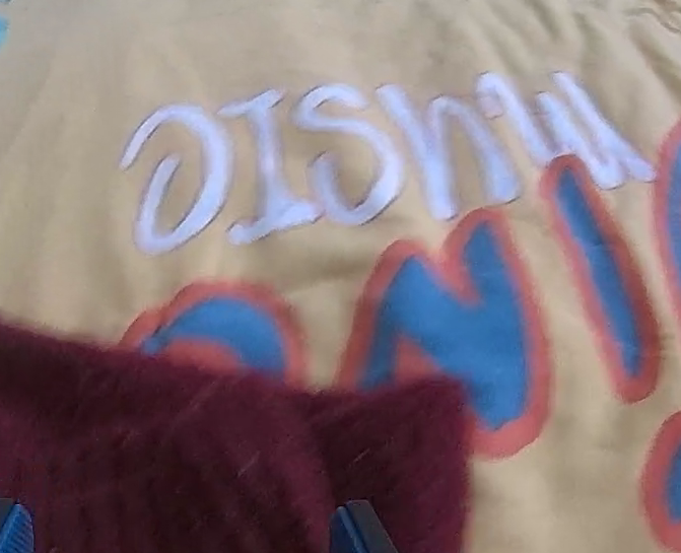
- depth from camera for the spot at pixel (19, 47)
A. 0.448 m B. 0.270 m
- A. 0.448 m
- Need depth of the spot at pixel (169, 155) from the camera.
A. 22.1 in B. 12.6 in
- B. 12.6 in
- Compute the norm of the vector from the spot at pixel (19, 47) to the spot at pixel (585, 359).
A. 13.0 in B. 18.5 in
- B. 18.5 in
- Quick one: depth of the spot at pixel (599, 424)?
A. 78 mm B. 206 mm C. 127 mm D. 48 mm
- B. 206 mm
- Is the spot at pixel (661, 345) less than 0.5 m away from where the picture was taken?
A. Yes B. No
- A. Yes
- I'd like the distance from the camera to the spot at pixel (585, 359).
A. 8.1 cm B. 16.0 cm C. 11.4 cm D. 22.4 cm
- D. 22.4 cm
